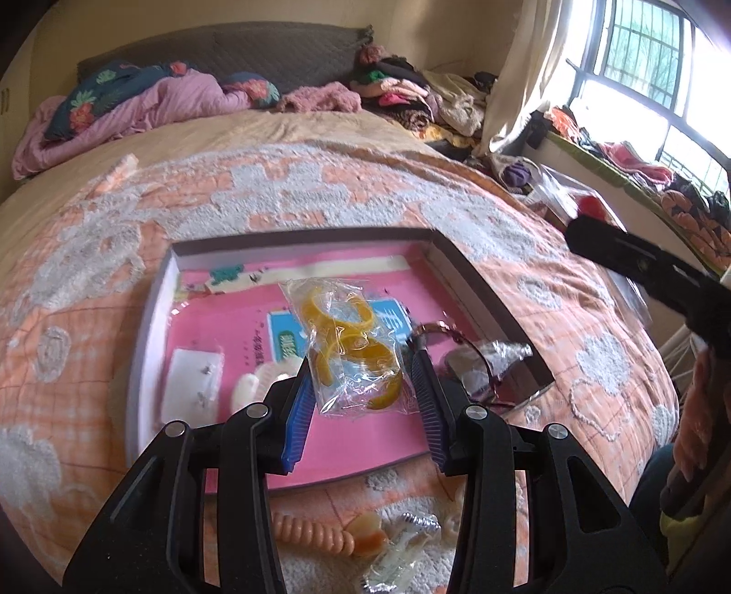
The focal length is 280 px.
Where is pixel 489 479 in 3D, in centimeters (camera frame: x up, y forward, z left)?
(-4.4, 5.0, -2.9)

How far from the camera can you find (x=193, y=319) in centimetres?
21.4

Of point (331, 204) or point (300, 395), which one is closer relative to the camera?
point (300, 395)

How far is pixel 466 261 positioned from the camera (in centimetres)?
28.8

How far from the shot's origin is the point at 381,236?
31.3 centimetres

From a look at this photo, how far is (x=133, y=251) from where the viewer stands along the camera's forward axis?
0.844 feet

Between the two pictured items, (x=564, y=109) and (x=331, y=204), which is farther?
(x=564, y=109)

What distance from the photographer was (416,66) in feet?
5.471

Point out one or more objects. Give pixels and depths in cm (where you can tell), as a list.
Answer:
- white earring card (192, 389): 15.8 cm
- peach coil hair tie (311, 533)
- cream hair clip (261, 379): 16.0 cm

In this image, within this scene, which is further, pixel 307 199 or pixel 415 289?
pixel 307 199

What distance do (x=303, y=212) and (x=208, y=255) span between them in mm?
163

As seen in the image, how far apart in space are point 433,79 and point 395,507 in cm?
205.4

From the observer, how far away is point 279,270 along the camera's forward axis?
276mm

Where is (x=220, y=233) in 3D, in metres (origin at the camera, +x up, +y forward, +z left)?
(0.072, 0.312, 0.179)

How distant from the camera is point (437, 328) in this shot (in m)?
0.212

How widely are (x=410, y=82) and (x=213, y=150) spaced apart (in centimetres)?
129.5

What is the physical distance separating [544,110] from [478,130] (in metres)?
0.602

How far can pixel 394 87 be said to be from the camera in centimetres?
125.9
